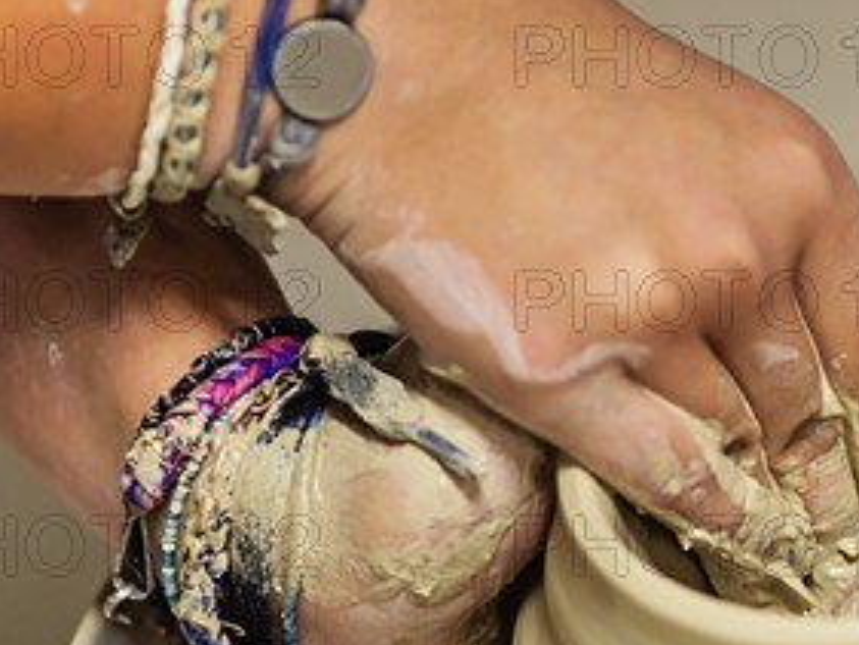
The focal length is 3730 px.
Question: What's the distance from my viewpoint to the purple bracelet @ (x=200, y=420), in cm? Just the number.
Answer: 62.3

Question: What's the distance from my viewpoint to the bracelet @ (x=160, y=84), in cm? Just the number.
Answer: 57.9

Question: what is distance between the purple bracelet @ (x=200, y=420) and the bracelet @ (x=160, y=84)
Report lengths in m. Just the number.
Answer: 0.067

